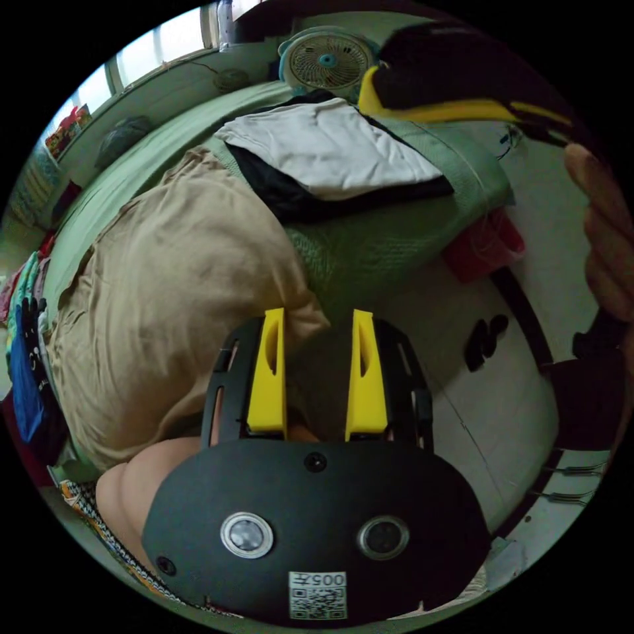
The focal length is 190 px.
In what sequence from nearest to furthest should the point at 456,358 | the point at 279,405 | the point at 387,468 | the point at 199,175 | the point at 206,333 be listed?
the point at 387,468 < the point at 279,405 < the point at 206,333 < the point at 199,175 < the point at 456,358

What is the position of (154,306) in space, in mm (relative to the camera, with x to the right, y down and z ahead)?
(-169, -14, 144)

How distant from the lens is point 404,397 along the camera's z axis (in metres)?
0.071

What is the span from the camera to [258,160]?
0.176 m

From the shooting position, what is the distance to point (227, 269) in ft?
0.518

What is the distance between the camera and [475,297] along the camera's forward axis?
71.7 cm

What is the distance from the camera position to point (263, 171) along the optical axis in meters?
0.168

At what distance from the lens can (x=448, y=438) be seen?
0.552 m

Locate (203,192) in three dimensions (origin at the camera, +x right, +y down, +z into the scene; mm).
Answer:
(-146, -159, 169)

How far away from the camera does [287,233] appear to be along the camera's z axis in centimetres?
16.7

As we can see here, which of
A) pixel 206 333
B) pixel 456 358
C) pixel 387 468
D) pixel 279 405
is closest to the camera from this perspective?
pixel 387 468

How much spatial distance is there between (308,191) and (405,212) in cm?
12.9

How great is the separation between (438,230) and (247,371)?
0.296m

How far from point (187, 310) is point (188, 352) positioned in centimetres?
4.0

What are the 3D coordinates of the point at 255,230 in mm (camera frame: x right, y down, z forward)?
(-64, -89, 164)

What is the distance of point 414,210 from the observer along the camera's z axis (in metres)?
0.201

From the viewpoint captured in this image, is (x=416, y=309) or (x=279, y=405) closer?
(x=279, y=405)

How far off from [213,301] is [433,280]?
2.674 ft

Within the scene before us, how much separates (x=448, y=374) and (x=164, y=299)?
2.755 feet

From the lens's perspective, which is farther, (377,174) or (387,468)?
(377,174)

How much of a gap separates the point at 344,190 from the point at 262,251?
97 millimetres

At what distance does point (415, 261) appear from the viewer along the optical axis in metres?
0.222
